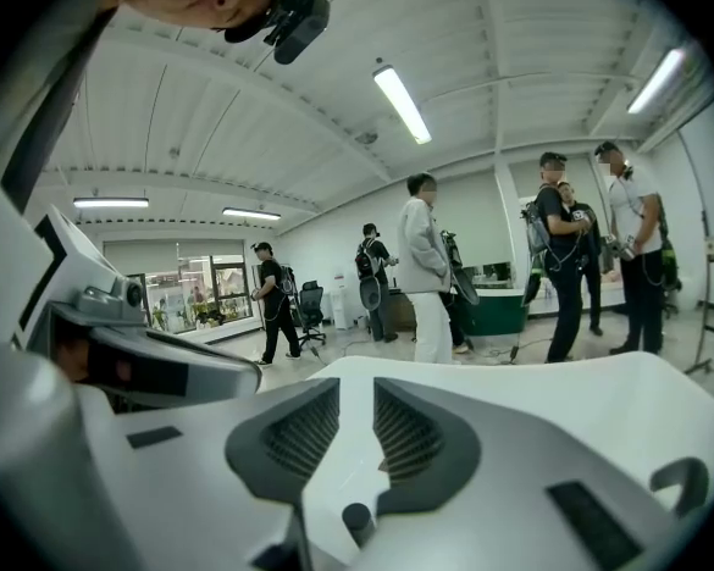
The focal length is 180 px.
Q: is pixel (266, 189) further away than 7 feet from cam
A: Yes.
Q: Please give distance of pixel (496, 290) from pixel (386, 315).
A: 5.4 feet.
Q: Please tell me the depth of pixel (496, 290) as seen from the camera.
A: 7.5 feet.
